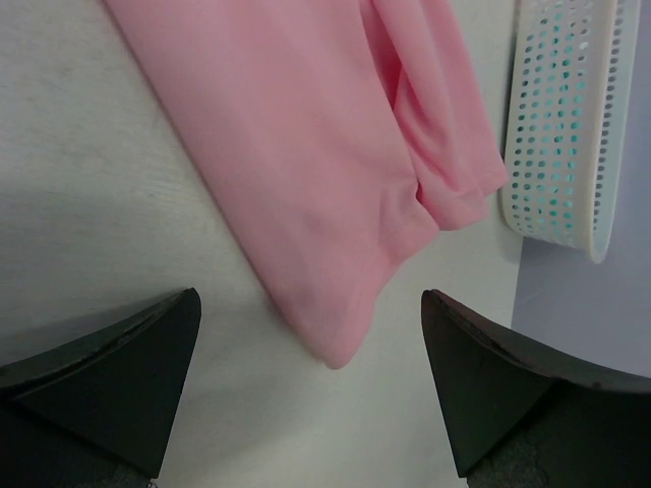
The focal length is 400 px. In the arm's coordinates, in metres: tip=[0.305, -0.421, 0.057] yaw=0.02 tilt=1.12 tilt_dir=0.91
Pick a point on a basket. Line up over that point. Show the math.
Basket: at (575, 51)
Spot straight below the gripper: (251, 283)
Error right in the picture: about 0.312 m
Error up in the picture: about 0.169 m
Picture right, in the arm's axes = (cos(yaw), sin(yaw)) = (cos(0.02), sin(0.02)) = (1.000, 0.020)
Picture up, in the arm's axes = (-sin(yaw), cos(yaw)) = (-0.020, 1.000)
Move = error right * picture right + error up * picture up = 0.312 * (1.000, 0.020) + 0.169 * (-0.020, 1.000) = (0.309, 0.175) m
Target = tip + move = (0.305, -0.421) + (0.309, 0.175) = (0.614, -0.246) m
Distance to move = sqrt(0.309^2 + 0.175^2) = 0.355 m
Lined up already (within 0.02 m)? 0.355 >= 0.02, so no
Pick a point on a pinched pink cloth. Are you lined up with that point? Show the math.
Pinched pink cloth: at (329, 117)
Spot straight below the gripper: (251, 283)
Error right in the picture: about 0.043 m
Error up in the picture: about 0.074 m
Picture right, in the arm's axes = (cos(yaw), sin(yaw)) = (cos(0.02), sin(0.02)) = (1.000, 0.020)
Picture up, in the arm's axes = (-sin(yaw), cos(yaw)) = (-0.020, 1.000)
Move = error right * picture right + error up * picture up = 0.043 * (1.000, 0.020) + 0.074 * (-0.020, 1.000) = (0.042, 0.075) m
Target = tip + move = (0.305, -0.421) + (0.042, 0.075) = (0.347, -0.346) m
Distance to move = sqrt(0.042^2 + 0.075^2) = 0.086 m
Lined up (within 0.02 m)? 0.086 >= 0.02, so no
